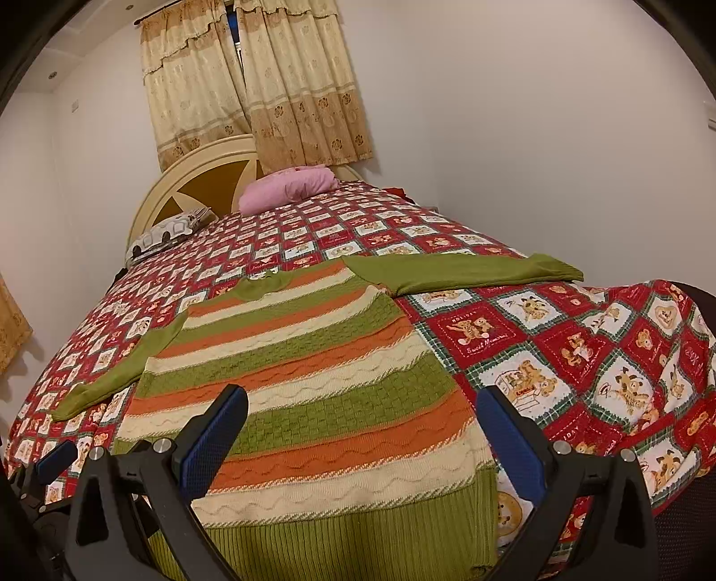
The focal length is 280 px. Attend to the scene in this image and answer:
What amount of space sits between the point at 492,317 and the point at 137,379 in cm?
55.2

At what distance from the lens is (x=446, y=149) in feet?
5.529

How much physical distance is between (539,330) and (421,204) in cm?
203.3

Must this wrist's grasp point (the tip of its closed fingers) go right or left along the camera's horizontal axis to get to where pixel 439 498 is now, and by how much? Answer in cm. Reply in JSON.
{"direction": "right", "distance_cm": 5.6}

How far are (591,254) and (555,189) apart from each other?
356 mm

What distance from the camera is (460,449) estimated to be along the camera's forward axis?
0.185m

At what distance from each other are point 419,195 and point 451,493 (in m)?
2.193

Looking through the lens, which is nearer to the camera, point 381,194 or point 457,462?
point 457,462

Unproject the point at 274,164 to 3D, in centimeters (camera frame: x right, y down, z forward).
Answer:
(-57.3, -95.8, 159.3)

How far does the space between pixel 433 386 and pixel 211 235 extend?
132.6 centimetres

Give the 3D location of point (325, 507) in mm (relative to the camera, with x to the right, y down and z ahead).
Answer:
(-27, 153, 169)

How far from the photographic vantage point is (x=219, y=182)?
1.560m

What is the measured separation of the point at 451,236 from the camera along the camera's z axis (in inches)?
23.45

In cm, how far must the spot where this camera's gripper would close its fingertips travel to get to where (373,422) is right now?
11.6

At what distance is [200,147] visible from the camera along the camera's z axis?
55.11 inches

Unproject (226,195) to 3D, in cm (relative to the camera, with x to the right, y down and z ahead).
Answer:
(-92.0, -77.6, 161.8)

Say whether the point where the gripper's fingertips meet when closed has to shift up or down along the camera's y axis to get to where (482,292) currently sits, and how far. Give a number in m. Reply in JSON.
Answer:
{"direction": "up", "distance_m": 0.058}

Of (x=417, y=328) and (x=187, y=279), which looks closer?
(x=417, y=328)

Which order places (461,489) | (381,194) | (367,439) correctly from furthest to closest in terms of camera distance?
(381,194) → (367,439) → (461,489)

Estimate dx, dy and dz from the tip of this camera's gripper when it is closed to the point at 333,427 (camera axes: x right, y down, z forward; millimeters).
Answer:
(-26, 69, 99)

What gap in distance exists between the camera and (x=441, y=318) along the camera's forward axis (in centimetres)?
32.8

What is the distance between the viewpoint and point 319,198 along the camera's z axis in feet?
4.125

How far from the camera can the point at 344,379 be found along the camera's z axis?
27.2 cm

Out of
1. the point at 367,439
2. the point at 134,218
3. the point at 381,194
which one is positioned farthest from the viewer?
the point at 134,218

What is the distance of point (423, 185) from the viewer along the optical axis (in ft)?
6.609

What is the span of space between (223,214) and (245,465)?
73.75 inches

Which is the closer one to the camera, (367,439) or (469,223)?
(367,439)
